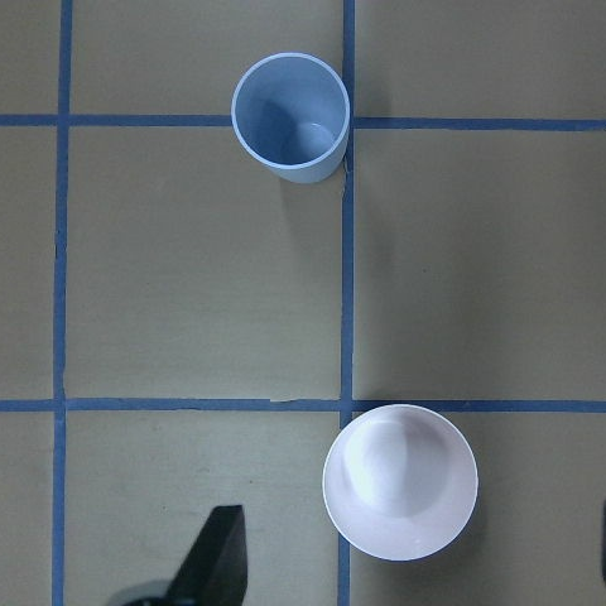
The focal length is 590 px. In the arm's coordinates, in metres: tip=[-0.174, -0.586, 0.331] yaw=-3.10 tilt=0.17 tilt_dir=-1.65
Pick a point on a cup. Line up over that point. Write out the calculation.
Cup: pixel (400, 470)
Spot straight below the gripper: (385, 394)
Error right in the image ~ 0.011 m
Error up in the image ~ -0.064 m
Image right, in the arm's axes = (cos(yaw), sin(yaw)) = (cos(-3.10), sin(-3.10)) = (-0.999, -0.042)
Image up, in the arm's axes = (-sin(yaw), cos(yaw)) = (0.042, -0.999)
Move = error right * image right + error up * image up = 0.011 * (-0.999, -0.042) + (-0.064) * (0.042, -0.999) = (-0.014, 0.063) m
Target = tip + move = (-0.174, -0.586) + (-0.014, 0.063) = (-0.188, -0.523) m
Distance to move = sqrt((-0.014)**2 + 0.063**2) = 0.065 m
Lined up before moving (within 0.02 m)? 0.065 >= 0.02, so no
